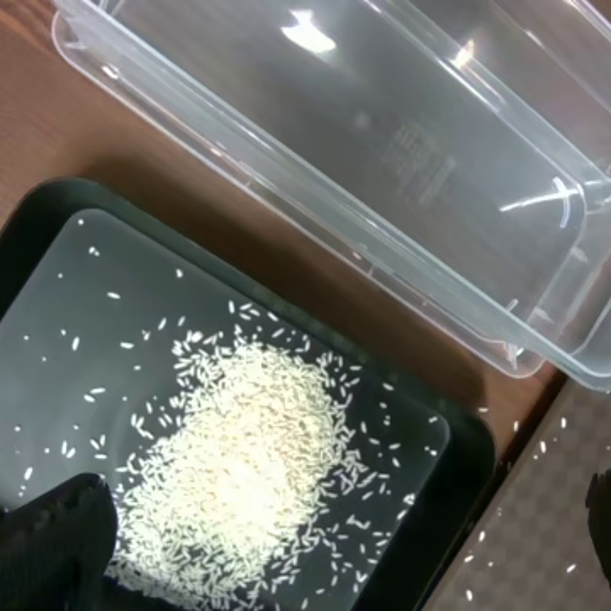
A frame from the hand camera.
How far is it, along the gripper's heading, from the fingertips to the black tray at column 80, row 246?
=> About 0.193 meters.
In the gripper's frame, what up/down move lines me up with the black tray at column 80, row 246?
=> 0.024 meters down.
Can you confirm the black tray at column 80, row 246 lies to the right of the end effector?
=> Nope.
